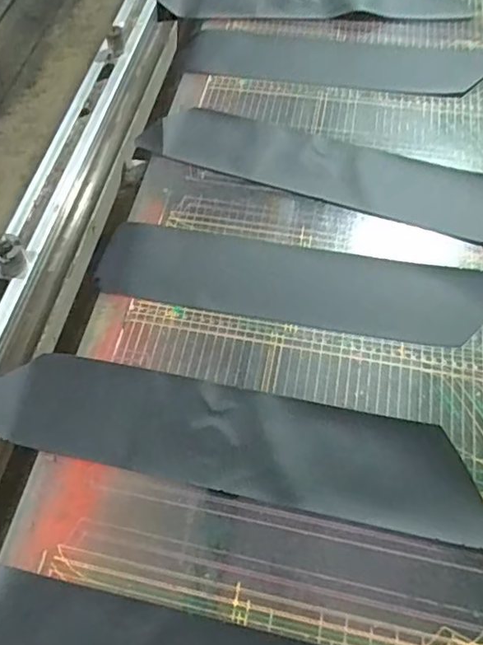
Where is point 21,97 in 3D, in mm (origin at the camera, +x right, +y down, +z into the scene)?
(-650, -663, 1634)

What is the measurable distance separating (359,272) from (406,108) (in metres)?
0.25

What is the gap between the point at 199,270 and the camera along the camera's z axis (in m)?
0.62

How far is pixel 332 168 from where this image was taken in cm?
68.0

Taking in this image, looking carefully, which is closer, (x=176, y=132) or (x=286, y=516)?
(x=286, y=516)

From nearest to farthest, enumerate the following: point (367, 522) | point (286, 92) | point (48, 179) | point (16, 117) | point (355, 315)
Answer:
1. point (367, 522)
2. point (355, 315)
3. point (48, 179)
4. point (286, 92)
5. point (16, 117)

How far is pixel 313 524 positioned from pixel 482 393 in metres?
0.21

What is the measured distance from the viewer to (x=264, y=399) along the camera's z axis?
544 millimetres

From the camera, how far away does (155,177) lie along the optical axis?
2.215 feet

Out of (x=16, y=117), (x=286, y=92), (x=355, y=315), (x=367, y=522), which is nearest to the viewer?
(x=367, y=522)

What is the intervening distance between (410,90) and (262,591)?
0.62m

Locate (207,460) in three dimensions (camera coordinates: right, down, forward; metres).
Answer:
(-0.032, 0.127, 0.514)

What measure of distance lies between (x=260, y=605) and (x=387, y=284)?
0.34 meters

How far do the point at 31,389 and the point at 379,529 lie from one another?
0.35m

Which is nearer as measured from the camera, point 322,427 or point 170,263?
point 322,427

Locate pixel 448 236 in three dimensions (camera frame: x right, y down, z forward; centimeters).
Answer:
(22.4, -9.4, 63.4)

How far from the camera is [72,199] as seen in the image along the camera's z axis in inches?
25.91

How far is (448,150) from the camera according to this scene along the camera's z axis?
2.279 feet

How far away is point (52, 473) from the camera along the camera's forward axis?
1.665 feet

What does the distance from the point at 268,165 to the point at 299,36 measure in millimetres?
236

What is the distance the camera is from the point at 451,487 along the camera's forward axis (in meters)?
0.50

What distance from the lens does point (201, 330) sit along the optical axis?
0.58m

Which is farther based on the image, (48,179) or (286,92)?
(286,92)
